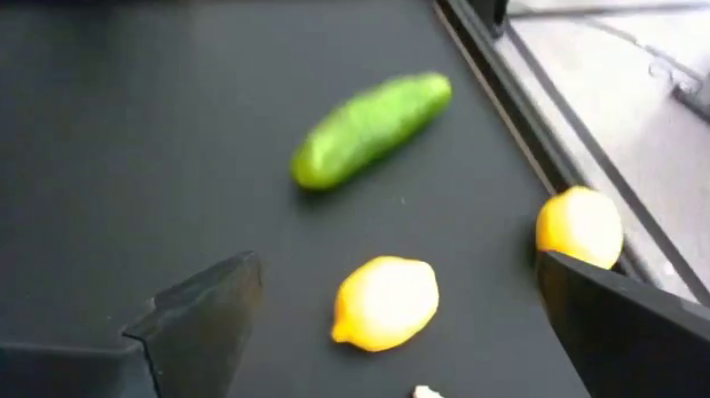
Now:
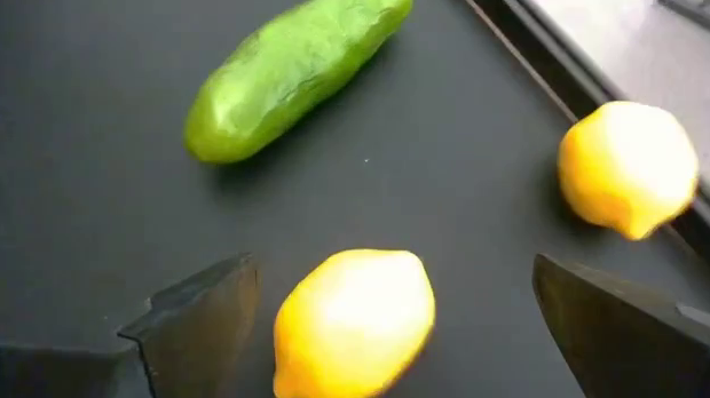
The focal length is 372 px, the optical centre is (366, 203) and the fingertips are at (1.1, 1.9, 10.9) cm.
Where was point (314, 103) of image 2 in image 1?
[375, 157]
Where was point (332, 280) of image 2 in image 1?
[374, 273]
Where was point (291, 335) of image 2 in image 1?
[347, 301]
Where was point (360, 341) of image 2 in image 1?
[391, 311]
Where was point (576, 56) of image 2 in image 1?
[561, 152]
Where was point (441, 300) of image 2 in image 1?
[443, 298]
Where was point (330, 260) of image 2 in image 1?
[374, 260]
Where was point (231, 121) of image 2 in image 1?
[322, 161]
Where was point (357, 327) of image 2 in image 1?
[390, 302]
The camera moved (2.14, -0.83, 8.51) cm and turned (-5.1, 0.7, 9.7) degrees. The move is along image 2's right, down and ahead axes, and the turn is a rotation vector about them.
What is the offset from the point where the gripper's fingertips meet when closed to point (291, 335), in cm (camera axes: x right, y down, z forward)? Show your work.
Match in image 1: (347, 301)
Lens distortion: small
Without the rotation = (347, 301) rotated by (5.1, -0.7, -9.7) degrees = (357, 269)
Disparity in x = 357 - 291 = 66 px
Pixels from centre = 357 - 366 = -9 px
Depth = (focal length * move right - pixels from centre * move ahead) / disparity = (372 * 2.14 - (-9) * 8.51) / 66 = (796.08 - (-76.59)) / 66 = 872.67 / 66 = 13.2 cm
Right of the camera = (x - centre x) * depth / focal length = (291 - 366) * 13.2 / 372 = -2.7 cm
Down from the camera = (y - centre y) * depth / focal length = (335 - 203) * 13.2 / 372 = 4.7 cm
From the fingertips = (right, down, depth) - fingertips = (-2.7, 4.7, 13.2) - (1.1, 1.9, 10.9) = (-3.8, 2.8, 2.3) cm
Between the fingers? no
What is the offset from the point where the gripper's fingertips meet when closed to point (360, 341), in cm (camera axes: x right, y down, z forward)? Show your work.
Match in image 1: (391, 311)
Lens distortion: small
Without the rotation = (391, 311) rotated by (5.1, -0.7, -9.7) degrees = (401, 271)
Disparity in y = 271 - 341 = -70 px
Pixels from centre = 271 - 203 = 68 px
Depth = (focal length * move down - pixels from centre * move ahead) / disparity = (372 * (-0.83) - 68 * 8.51) / (-70) = (-308.76 - 578.68) / (-70) = -887.44 / (-70) = 12.7 cm
Right of the camera = (x - centre x) * depth / focal length = (360 - 366) * 12.7 / 372 = -0.2 cm
Down from the camera = (y - centre y) * depth / focal length = (341 - 203) * 12.7 / 372 = 4.7 cm
From the fingertips = (right, down, depth) - fingertips = (-0.2, 4.7, 12.7) - (1.1, 1.9, 10.9) = (-1.3, 2.8, 1.8) cm
Between the fingers? no
